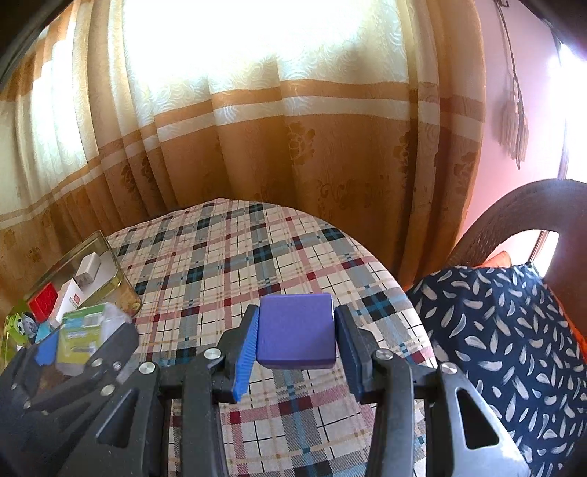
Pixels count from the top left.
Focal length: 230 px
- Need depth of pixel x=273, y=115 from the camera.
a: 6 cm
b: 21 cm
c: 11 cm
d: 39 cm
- d: 39 cm
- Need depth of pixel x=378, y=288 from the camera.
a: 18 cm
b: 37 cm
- a: 18 cm
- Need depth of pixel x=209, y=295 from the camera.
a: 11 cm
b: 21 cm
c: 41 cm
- b: 21 cm
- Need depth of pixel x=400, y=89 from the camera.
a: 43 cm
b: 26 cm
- b: 26 cm
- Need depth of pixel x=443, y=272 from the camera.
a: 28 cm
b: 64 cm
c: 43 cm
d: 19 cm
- a: 28 cm
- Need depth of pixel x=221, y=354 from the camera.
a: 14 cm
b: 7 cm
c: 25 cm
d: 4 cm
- b: 7 cm
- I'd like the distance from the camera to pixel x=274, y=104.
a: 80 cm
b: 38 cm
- b: 38 cm
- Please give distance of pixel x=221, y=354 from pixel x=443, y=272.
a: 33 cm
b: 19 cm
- a: 33 cm
